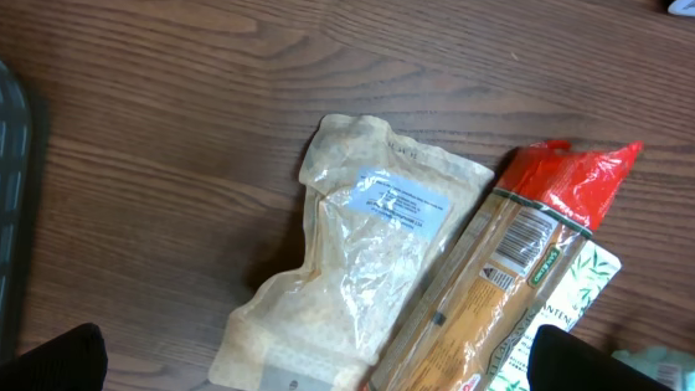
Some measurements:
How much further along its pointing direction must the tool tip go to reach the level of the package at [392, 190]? 7.4 in
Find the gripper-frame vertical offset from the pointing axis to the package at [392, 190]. down 1.7 in
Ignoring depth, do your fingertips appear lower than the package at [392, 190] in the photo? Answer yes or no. yes
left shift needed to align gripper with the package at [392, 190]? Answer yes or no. no
